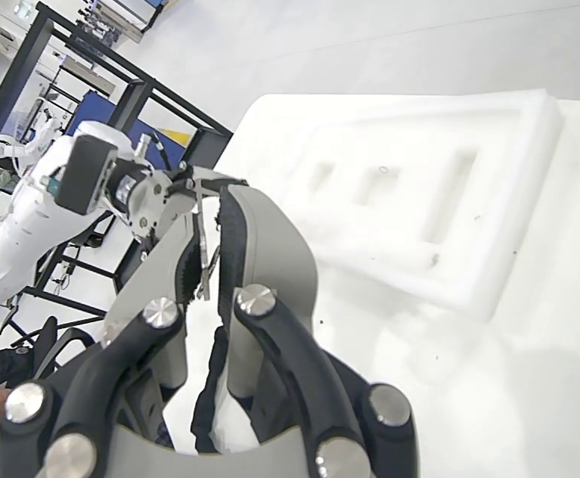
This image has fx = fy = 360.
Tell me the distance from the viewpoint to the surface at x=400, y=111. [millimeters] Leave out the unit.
434
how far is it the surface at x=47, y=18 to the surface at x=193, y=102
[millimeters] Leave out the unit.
2109
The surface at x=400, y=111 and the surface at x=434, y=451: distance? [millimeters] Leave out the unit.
342
